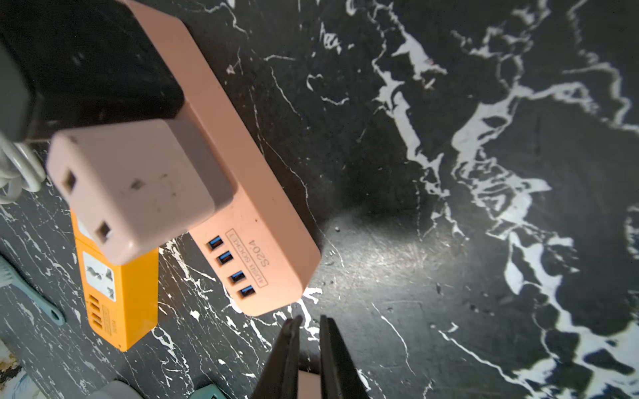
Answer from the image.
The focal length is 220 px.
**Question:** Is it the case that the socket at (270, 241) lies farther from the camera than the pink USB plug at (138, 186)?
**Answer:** yes

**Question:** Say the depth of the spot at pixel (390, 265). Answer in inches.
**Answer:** roughly 4.9 in

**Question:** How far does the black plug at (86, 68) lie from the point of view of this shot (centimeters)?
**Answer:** roughly 7.1 cm

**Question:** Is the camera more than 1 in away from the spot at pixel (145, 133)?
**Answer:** yes

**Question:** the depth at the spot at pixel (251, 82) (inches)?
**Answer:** roughly 4.8 in

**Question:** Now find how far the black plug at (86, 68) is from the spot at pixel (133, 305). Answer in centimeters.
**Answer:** roughly 18.8 cm

